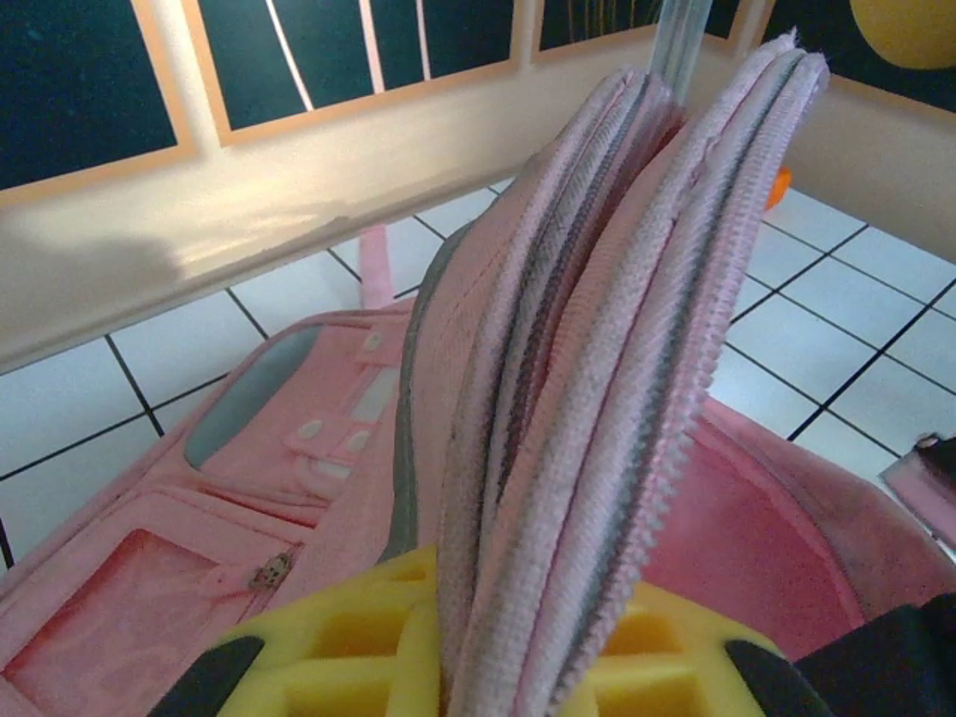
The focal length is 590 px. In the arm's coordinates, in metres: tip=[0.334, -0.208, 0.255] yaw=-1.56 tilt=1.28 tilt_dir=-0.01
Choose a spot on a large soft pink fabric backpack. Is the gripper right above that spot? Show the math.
Large soft pink fabric backpack: at (535, 417)
Where the gripper would land: (484, 577)
Error right in the image ≈ 0.003 m
Error up in the image ≈ -0.003 m
Image right, in the arm's axes = (cos(yaw), sin(yaw)) = (cos(-1.56), sin(-1.56)) = (0.011, -1.000)
Image up, in the arm's axes = (-sin(yaw), cos(yaw)) = (1.000, 0.011)
Move = error right × image right + error up × image up = 0.003 × (0.011, -1.000) + (-0.003) × (1.000, 0.011) = (-0.003, -0.003) m
New position = tip + move = (0.334, -0.208) + (-0.003, -0.003) = (0.331, -0.211) m
Distance to move = √((-0.003)² + (-0.003)²) = 0.004 m
Lined up (within 0.02 m)? 0.004 < 0.02, so yes
